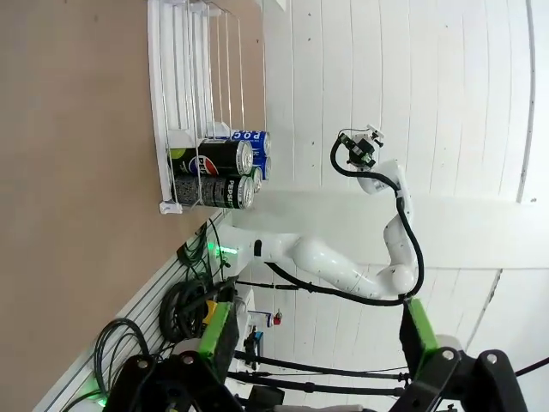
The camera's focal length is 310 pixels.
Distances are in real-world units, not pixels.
Kindly provide the distance between the spot at pixel (183, 324) and the spot at pixel (152, 279). Roughly 17.7 centimetres.
Say whether the spot at pixel (277, 300) sits closer to the lens than the spot at pixel (183, 324) does. no
Please determine whether the spot at pixel (485, 239) is closer to the camera than the spot at pixel (271, 350). yes
Compute the depth of the spot at pixel (152, 279) in camera coordinates. Depth: 73.6 centimetres.
